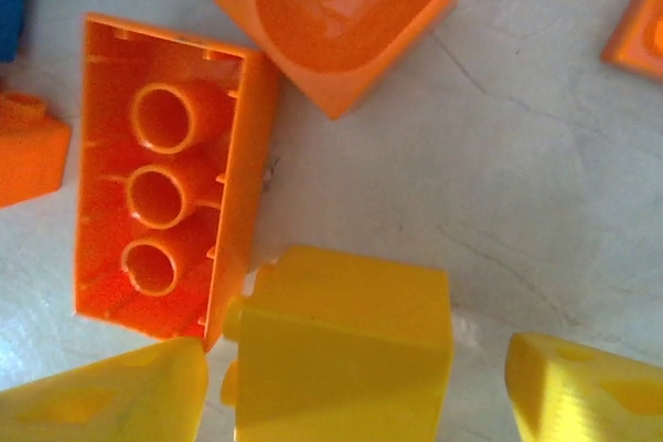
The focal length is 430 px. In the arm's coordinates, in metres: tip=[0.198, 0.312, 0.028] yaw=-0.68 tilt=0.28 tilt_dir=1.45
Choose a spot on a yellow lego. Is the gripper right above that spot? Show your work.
Yellow lego: at (339, 375)
Where the gripper would land: (354, 357)
Error right in the picture ≈ -0.001 m
Error up in the picture ≈ 0.006 m, ignoring height (the point only appears below the landing spot because of the viewpoint)
Picture right, in the arm's axes = (cos(yaw), sin(yaw)) = (cos(-0.68), sin(-0.68)) = (0.778, -0.629)
Picture up, in the arm's axes = (-sin(yaw), cos(yaw)) = (0.629, 0.778)
Move = error right * picture right + error up * picture up = -0.001 * (0.778, -0.629) + 0.006 * (0.629, 0.778) = (0.003, 0.005) m
New position = tip + move = (0.198, 0.312) + (0.003, 0.005) = (0.201, 0.317) m
Distance to move = sqrt(0.003^2 + 0.005^2) = 0.006 m
Lined up (within 0.02 m)? 0.006 < 0.02, so yes
